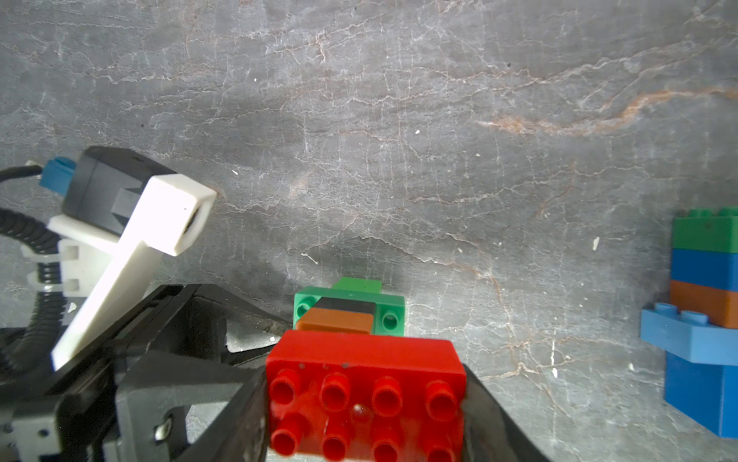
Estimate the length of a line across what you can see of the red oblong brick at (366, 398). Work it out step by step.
Actual span ≈ 6.0 cm
Edge pixels: (268, 391), (461, 406)
Span in the image = √((461 − 268)² + (406 − 391)²) = 194 px
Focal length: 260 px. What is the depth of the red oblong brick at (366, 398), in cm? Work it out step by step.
Distance = focal length × actual span ÷ span in the image = 260 × 6.0 ÷ 194 = 8.0 cm
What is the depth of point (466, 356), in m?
0.19
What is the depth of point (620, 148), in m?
0.18
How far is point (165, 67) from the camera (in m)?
0.22
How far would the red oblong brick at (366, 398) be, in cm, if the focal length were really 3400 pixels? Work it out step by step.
Distance = focal length × actual span ÷ span in the image = 3400 × 6.0 ÷ 194 = 105.2 cm
